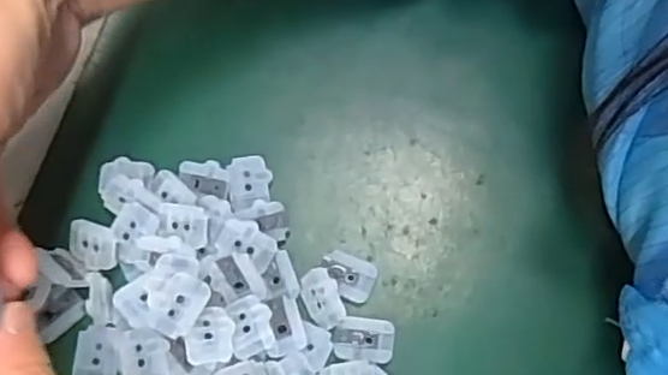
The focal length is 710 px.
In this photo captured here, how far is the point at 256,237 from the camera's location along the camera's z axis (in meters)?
0.262

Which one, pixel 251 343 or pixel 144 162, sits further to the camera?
pixel 144 162

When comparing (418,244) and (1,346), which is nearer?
(1,346)

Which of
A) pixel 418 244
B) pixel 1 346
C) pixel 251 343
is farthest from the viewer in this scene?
pixel 418 244

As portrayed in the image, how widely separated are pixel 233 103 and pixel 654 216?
16.4 cm

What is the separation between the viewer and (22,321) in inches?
8.40

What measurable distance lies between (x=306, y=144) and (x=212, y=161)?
38 millimetres

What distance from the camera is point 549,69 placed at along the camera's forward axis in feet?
0.992

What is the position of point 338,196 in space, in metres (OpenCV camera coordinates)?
(0.002, 0.004, 0.281)

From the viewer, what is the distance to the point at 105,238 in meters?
0.265

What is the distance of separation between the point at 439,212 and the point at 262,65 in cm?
9.6

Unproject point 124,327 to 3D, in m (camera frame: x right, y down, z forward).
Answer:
(-0.073, 0.049, 0.248)

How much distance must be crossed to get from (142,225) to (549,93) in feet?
0.573

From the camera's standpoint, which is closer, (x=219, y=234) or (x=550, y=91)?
(x=219, y=234)

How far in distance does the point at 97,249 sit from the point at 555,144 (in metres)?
0.187

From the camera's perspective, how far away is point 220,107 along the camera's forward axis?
0.291m

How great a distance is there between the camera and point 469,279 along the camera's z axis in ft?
0.896

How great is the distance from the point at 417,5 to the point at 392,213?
9.4cm

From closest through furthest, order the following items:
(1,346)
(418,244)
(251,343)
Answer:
(1,346)
(251,343)
(418,244)

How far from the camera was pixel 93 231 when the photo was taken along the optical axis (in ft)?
0.873

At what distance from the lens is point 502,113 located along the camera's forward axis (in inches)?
11.71

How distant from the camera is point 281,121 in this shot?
28.9 cm

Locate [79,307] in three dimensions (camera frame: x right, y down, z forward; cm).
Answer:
(-9.5, 4.5, 26.7)
